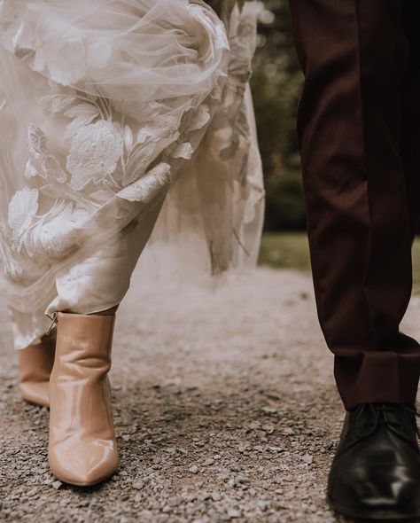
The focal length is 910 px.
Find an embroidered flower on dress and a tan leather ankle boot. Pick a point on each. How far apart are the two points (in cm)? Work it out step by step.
Embroidered flower on dress: pixel (94, 153), depth: about 116.9 cm
Tan leather ankle boot: pixel (81, 402), depth: about 117.2 cm
Offset across the image: about 32.1 cm
Depth offset = 117.2 - 116.9 = 0.3 cm
Distance = sqrt(offset across the image^2 + depth offset^2) = sqrt(32.1^2 + 0.3^2) = 32.1 cm
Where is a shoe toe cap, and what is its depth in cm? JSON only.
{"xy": [83, 462], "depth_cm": 111.8}
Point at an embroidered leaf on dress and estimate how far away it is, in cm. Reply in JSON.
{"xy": [148, 184], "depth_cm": 118.8}
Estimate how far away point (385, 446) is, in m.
1.06
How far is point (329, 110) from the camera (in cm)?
108.3
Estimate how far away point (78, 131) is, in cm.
117.2
